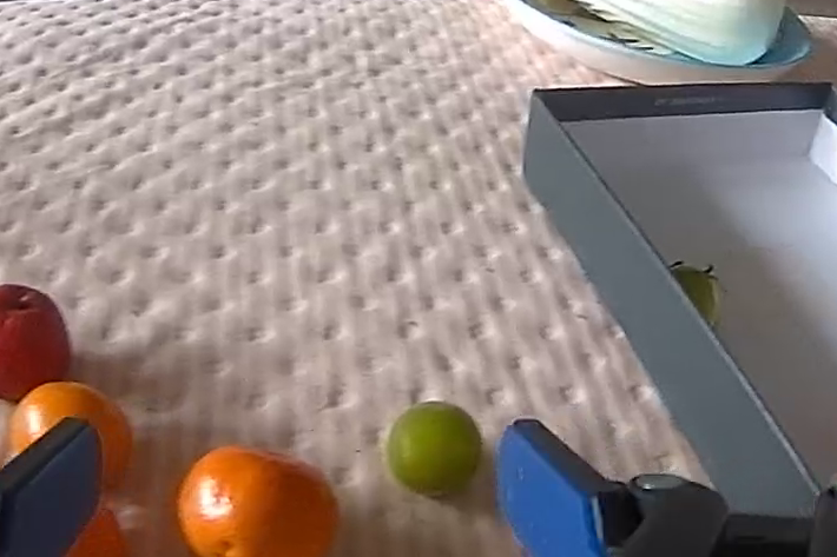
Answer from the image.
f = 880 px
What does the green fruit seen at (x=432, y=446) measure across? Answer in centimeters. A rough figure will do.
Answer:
Around 3 cm, I'd say.
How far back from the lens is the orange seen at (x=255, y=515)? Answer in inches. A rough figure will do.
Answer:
It's 8 in away.
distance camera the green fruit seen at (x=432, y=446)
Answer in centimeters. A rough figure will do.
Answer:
23 cm, roughly.
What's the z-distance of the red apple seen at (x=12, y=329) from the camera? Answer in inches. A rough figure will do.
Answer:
10 in or so.
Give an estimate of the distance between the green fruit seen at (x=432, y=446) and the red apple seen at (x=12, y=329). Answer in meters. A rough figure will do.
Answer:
I'd say 0.13 m.
